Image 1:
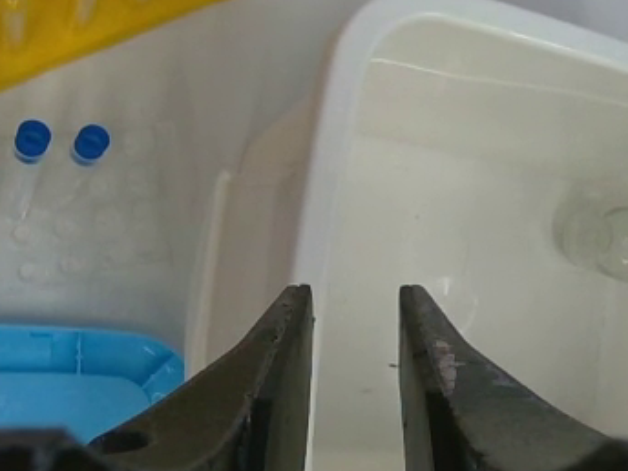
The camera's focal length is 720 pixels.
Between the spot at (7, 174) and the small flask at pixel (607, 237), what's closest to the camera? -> The spot at (7, 174).
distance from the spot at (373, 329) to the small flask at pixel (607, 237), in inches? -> 6.6 inches.
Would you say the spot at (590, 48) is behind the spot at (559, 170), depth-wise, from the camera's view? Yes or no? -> No.
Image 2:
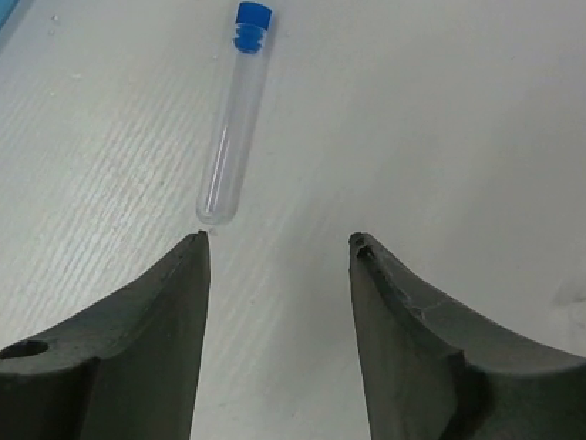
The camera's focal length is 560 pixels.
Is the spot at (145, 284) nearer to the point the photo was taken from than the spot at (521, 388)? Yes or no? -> No.
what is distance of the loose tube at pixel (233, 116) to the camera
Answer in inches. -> 8.4 inches.
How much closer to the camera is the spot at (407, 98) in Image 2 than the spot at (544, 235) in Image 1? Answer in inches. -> 10.6 inches.
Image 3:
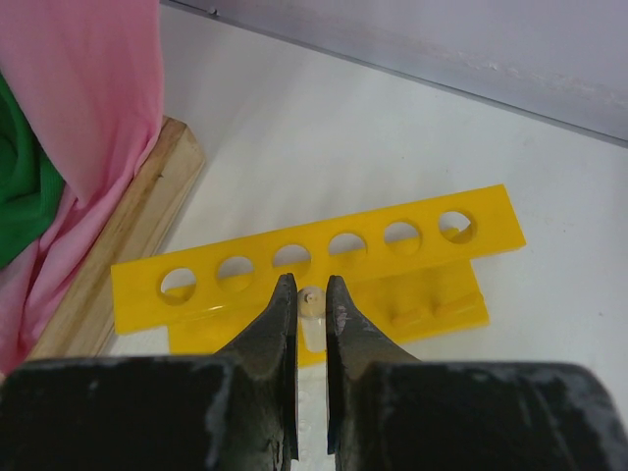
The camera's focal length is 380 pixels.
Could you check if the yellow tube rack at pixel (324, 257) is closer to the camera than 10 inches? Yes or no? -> Yes.
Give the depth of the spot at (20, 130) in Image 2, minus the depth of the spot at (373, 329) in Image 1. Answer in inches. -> -8.6 inches.
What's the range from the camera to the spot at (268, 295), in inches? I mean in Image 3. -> 8.2 inches.
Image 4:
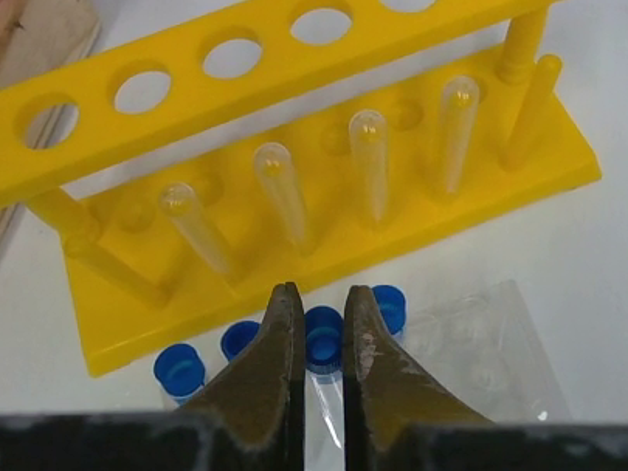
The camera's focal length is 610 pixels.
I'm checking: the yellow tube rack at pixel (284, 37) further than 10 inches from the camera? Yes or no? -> No.
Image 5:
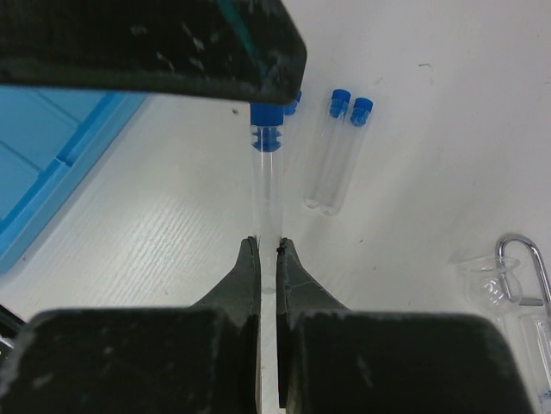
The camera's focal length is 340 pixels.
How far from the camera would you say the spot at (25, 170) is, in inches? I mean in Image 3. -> 9.6 inches.
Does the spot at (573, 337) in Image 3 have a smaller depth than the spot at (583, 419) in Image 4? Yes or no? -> No.
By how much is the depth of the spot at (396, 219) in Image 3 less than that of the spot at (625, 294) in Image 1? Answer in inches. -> 10.9 inches.
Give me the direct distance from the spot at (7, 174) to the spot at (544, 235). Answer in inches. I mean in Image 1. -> 13.1 inches.
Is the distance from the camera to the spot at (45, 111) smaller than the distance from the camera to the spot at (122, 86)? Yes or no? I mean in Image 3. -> Yes.
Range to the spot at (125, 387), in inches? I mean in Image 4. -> 10.0 inches.
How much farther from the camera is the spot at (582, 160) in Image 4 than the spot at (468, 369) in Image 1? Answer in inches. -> 6.1 inches.
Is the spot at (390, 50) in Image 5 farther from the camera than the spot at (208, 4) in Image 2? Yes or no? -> Yes.
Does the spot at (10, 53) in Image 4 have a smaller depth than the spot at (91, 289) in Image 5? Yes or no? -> No.
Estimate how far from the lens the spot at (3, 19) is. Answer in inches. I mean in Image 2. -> 8.3 inches.
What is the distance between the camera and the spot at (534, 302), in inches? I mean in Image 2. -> 8.4 inches.
